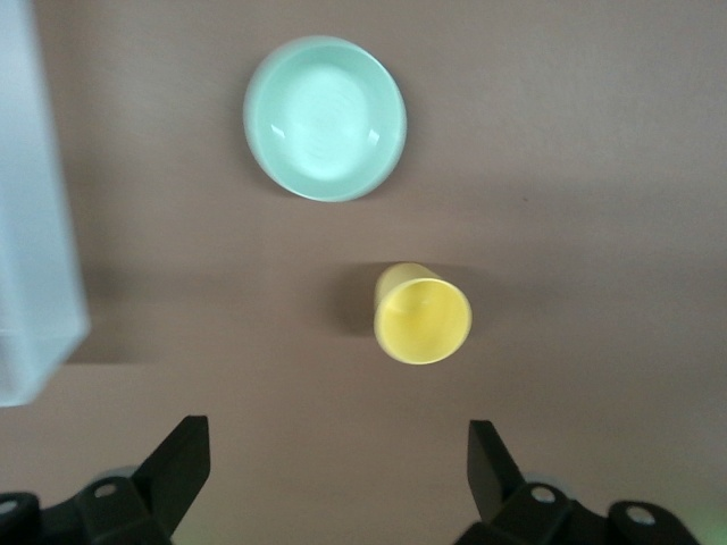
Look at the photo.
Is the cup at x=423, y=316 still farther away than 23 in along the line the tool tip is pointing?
No

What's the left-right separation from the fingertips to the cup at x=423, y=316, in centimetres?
6.2 to the right

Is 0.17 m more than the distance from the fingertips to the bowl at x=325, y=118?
No

